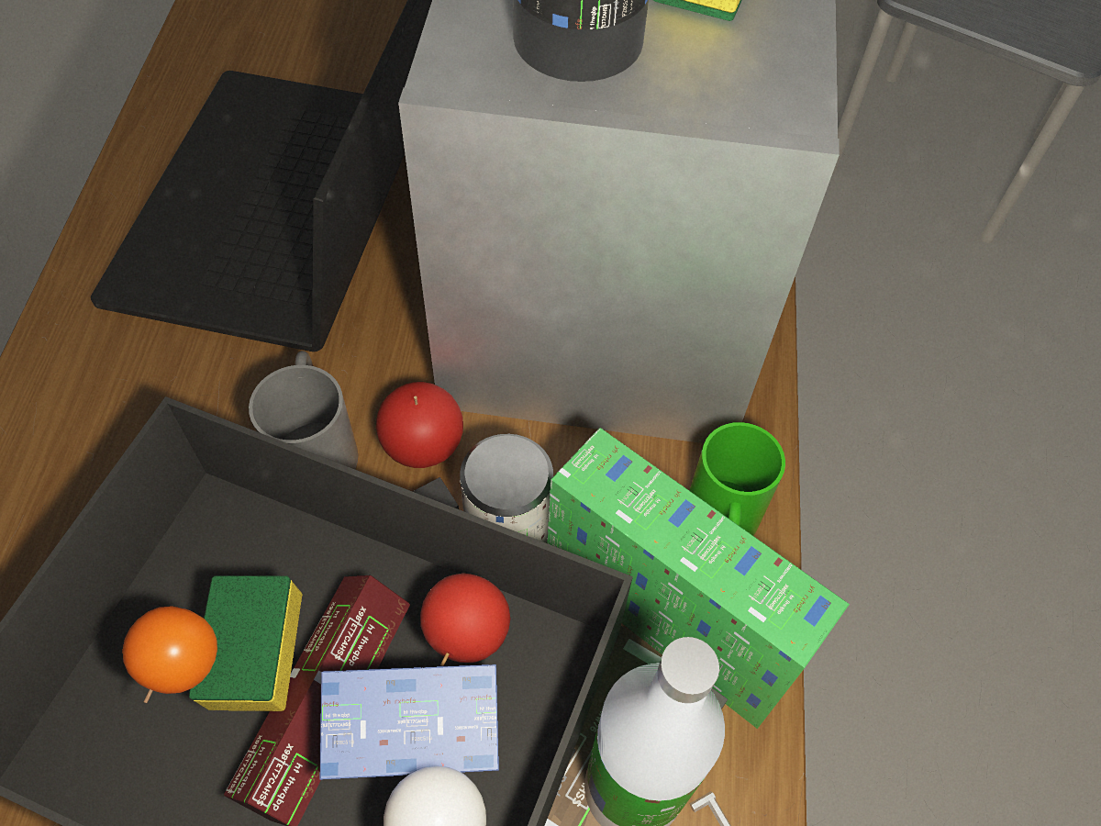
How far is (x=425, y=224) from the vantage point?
0.735 metres

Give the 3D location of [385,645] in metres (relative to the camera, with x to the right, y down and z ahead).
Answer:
(-0.130, 0.184, 0.795)

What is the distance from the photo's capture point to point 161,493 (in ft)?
2.769

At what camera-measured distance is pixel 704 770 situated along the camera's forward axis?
1.966ft

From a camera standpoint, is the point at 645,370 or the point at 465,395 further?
the point at 465,395

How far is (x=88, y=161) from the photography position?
2.291 metres

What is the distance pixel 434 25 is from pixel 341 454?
14.52 inches

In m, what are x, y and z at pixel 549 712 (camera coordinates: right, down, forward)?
(-0.001, 0.239, 0.801)

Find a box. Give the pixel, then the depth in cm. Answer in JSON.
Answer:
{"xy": [408, 720], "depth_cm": 68.6}

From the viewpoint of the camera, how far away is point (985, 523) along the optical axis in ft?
6.126

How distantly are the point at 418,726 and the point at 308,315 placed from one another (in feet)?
1.507

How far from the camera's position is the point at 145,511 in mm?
830

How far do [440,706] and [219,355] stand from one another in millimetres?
457

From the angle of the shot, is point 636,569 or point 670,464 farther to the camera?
point 670,464

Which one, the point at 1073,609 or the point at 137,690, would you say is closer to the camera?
the point at 137,690

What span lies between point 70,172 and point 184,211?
1.440m

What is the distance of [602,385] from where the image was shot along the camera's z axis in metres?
0.881

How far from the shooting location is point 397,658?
0.821 metres

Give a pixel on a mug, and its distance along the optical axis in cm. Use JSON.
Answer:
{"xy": [739, 469], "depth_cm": 89.1}
